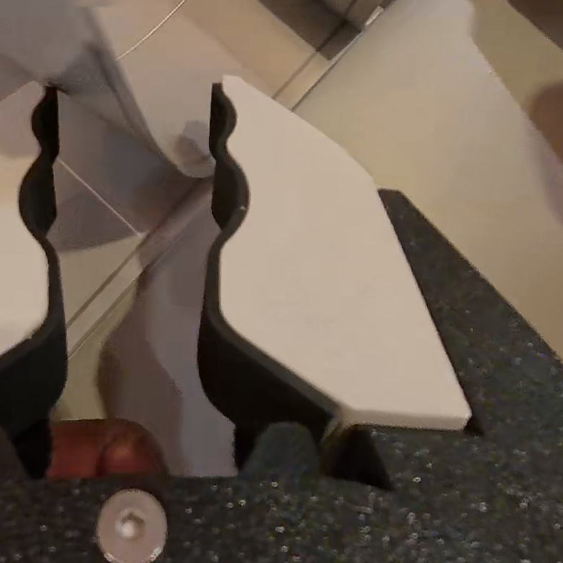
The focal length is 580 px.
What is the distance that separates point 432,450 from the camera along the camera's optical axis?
0.071 metres

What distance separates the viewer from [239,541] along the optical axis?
2.22 inches

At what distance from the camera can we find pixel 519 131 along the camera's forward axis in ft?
0.626

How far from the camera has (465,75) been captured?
18.9cm

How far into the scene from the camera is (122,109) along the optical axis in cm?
10.8

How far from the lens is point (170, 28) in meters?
0.165

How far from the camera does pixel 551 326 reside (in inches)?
7.45

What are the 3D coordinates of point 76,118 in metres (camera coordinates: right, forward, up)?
(-0.061, 0.161, 0.048)

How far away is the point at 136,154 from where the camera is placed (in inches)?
6.46

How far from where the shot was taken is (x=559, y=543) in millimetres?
67
